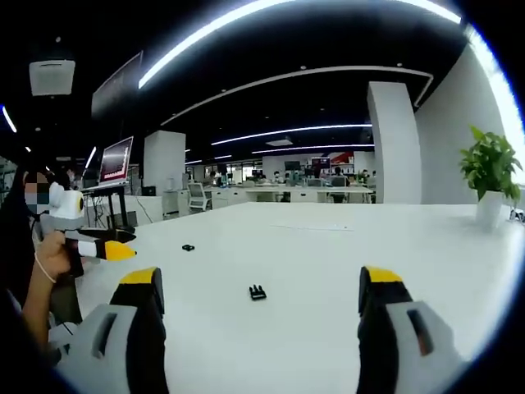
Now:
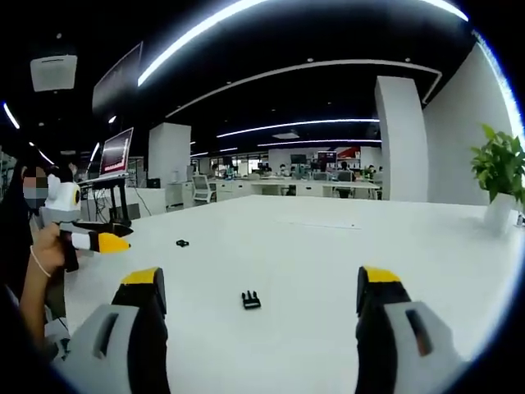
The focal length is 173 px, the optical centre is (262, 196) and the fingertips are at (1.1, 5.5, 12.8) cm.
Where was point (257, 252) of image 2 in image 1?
[259, 253]
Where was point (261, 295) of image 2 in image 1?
[265, 290]
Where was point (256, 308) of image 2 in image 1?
[262, 299]
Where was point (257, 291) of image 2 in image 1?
[262, 286]
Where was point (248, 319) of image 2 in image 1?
[249, 319]
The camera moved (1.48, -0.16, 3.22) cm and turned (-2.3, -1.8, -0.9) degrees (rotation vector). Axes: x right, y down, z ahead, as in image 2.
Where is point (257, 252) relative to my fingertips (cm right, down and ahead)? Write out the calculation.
Match in image 1: (259, 253)
Lens distortion: small
Without the rotation = (259, 253) rotated by (2.3, 1.8, 0.9) degrees = (264, 245)
Parallax in x = 264 - 257 = 7 px, too small to triangulate
Depth by eye ≈ 33.9 cm
Right of the camera ≈ -0.8 cm
Down from the camera ≈ 11.4 cm
From the fingertips = (right, down, depth) - fingertips = (-0.8, 11.4, 33.9) - (1.1, 5.5, 12.8) = (-1.9, 5.9, 21.1) cm
Between the fingers? no
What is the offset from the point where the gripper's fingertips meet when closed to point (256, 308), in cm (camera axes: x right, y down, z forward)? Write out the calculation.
Match in image 1: (262, 299)
Lens distortion: too large to triangulate
Depth by eye ≈ 17.6 cm
Right of the camera ≈ -0.7 cm
Down from the camera ≈ 13.5 cm
From the fingertips = (right, down, depth) - fingertips = (-0.7, 13.5, 17.6) - (1.1, 5.5, 12.8) = (-1.8, 8.0, 4.8) cm
Between the fingers? no
